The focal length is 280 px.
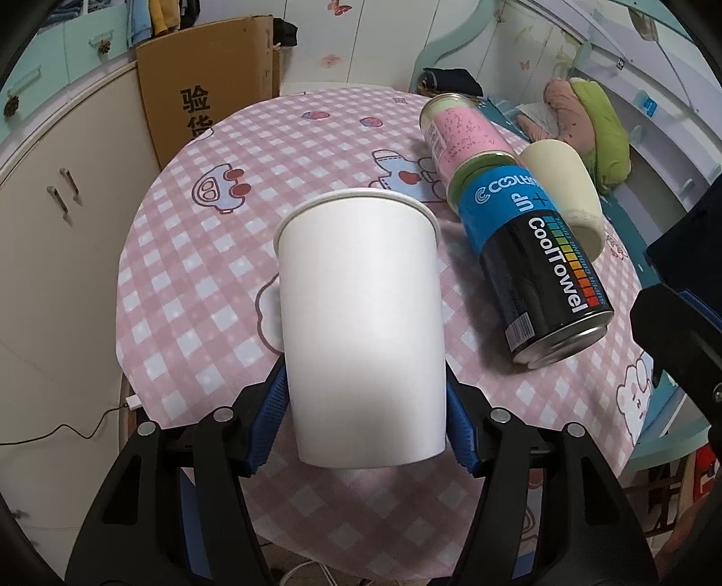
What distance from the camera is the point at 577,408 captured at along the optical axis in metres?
0.129

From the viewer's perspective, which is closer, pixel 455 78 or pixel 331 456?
pixel 331 456

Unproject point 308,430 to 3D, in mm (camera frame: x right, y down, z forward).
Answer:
(-16, 43, 76)

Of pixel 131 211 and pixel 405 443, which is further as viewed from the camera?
pixel 131 211

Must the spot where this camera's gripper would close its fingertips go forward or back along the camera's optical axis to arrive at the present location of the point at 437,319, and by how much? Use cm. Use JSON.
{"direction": "back", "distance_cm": 3.8}

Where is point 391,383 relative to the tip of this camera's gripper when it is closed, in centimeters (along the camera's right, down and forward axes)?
(0.9, -0.9, -5.5)

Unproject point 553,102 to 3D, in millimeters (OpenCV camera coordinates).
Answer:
(1066, -1050, 982)

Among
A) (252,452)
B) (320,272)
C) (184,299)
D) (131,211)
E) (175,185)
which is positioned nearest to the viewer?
(252,452)

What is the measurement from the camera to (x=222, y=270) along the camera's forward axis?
0.485ft

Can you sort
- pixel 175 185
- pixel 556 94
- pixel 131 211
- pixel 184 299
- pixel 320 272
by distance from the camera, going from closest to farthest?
pixel 320 272, pixel 184 299, pixel 175 185, pixel 131 211, pixel 556 94

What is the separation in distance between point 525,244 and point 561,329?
0.046m

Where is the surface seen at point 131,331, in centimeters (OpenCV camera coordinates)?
(-13.1, 2.3, 11.6)

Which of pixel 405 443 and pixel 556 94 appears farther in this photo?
pixel 556 94

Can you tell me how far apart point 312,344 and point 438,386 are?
0.139 ft

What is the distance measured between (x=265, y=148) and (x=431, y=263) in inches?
8.25

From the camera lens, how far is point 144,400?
9.9 centimetres

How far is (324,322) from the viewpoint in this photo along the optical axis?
81 millimetres

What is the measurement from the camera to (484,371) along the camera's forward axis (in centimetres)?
13.8

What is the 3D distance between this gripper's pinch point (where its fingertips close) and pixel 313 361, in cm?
5.5

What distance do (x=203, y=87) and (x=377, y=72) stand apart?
1055 millimetres

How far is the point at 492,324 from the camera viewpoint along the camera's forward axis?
0.155 metres

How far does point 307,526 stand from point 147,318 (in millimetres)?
135

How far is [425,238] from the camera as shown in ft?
0.324

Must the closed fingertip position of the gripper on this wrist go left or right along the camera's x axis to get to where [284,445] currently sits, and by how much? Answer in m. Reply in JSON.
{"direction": "left", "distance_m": 0.034}

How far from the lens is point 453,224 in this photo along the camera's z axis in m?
0.198

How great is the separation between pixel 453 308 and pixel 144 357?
0.178 m

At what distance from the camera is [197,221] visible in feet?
0.542
